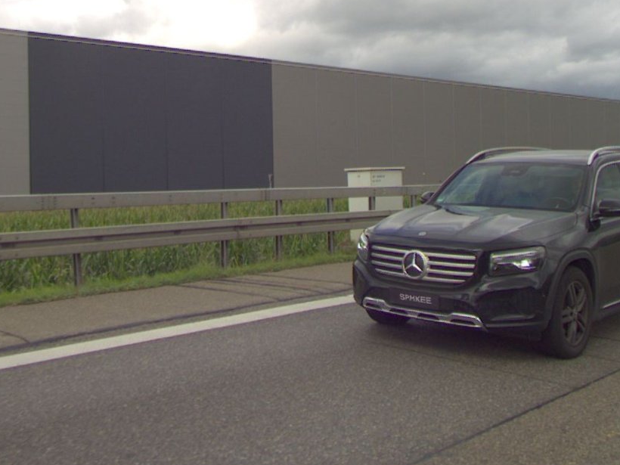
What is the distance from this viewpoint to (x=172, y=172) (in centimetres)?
7149

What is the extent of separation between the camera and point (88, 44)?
208ft

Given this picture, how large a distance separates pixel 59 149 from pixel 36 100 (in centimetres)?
448

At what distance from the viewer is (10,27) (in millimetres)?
57746

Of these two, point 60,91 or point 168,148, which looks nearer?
point 60,91

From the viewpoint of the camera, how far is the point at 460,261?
21.3 ft

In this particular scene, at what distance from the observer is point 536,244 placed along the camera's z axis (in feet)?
20.8

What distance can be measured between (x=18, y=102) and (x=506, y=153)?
5750 cm

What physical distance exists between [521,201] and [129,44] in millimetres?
64404

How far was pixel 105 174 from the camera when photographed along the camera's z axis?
65.7 meters

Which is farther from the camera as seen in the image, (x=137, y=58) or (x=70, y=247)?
(x=137, y=58)

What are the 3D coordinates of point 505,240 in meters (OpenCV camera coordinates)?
(1.51, 0.05, 6.36)

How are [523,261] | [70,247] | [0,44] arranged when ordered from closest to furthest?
[523,261]
[70,247]
[0,44]

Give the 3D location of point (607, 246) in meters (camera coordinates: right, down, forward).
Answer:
(2.37, 0.08, 6.68)

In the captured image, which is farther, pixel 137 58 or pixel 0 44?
pixel 137 58

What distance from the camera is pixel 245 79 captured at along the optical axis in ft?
257

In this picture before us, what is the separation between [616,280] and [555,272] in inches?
42.2

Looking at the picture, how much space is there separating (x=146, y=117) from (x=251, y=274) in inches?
2406

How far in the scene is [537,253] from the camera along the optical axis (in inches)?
247

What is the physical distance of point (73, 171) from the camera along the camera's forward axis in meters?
63.1

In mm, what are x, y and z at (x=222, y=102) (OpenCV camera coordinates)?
(-8956, -12789, 76070)

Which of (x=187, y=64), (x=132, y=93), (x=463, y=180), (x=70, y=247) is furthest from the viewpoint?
(x=187, y=64)

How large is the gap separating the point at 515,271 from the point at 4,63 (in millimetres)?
59428
